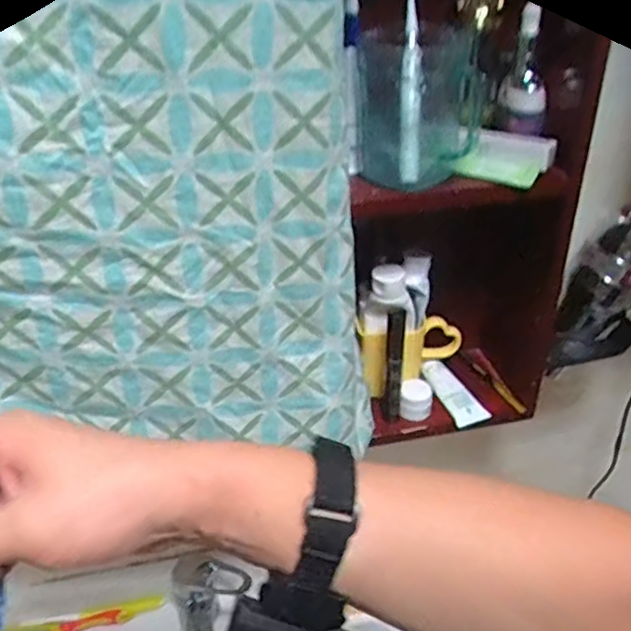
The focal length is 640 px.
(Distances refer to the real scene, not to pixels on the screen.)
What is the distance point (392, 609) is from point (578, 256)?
48.2 centimetres

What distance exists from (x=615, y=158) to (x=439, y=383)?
29.7 centimetres

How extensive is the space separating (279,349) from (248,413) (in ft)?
0.201

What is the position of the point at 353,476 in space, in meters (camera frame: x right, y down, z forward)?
(0.019, 0.082, 0.324)

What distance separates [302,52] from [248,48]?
1.34 inches

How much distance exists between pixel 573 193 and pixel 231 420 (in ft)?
1.219

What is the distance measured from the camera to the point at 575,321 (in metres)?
0.696

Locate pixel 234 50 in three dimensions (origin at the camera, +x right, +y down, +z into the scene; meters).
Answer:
(-0.049, -0.159, 0.382)

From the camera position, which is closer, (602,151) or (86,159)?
(86,159)

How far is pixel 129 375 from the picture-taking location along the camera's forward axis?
18.94 inches

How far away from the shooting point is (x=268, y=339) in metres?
0.482

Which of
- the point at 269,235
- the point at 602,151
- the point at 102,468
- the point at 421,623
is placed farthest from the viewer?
the point at 602,151

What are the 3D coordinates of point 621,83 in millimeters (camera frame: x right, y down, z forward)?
(286, -217, 595)

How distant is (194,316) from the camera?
0.464 m

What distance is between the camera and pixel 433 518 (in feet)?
1.045

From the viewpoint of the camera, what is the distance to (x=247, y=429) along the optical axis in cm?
51.5

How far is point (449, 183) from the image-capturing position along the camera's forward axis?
59.8 centimetres

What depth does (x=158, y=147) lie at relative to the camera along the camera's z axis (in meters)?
0.400

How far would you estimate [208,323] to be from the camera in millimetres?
469

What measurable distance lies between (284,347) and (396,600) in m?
0.219

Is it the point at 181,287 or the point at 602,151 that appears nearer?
the point at 181,287

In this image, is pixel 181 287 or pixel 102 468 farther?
pixel 181 287

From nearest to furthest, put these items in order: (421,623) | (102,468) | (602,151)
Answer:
(102,468), (421,623), (602,151)
